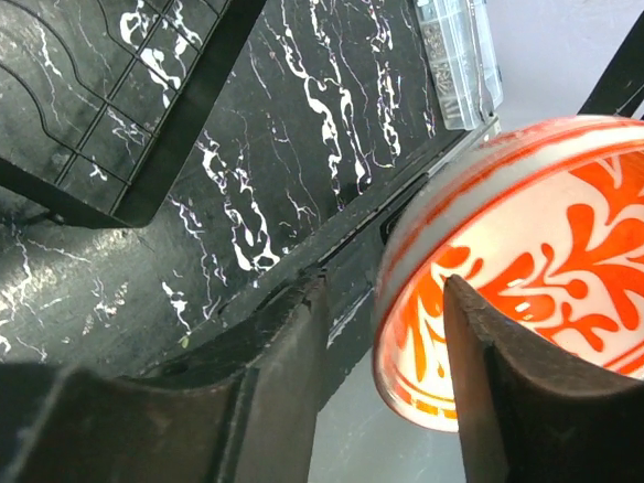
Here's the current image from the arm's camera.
- Quick one: left or right to line the gripper up with the small red-patterned bowl @ 597,215?
= right
- In screen terms, is the small red-patterned bowl @ 597,215 up or down from the dish rack @ 89,41?
= down
- Hey, can you tell me whether the small red-patterned bowl @ 597,215 is closer to the camera or farther from it than the dish rack @ 89,41?
= closer
- Moving the dish rack @ 89,41 horizontally to reach the small red-patterned bowl @ 597,215: right or left?
= right
